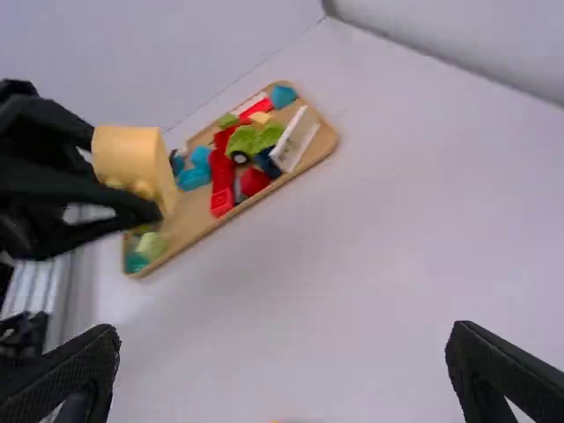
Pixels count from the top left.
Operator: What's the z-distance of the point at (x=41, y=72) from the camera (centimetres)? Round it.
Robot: I'd say 64 cm.
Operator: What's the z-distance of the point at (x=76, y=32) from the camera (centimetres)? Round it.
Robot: I'd say 62 cm.
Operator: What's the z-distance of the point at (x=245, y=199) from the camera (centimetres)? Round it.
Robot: I'd say 49 cm.
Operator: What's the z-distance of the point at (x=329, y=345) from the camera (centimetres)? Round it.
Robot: I'd say 32 cm.
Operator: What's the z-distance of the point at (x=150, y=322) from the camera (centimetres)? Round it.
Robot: I'd say 45 cm.
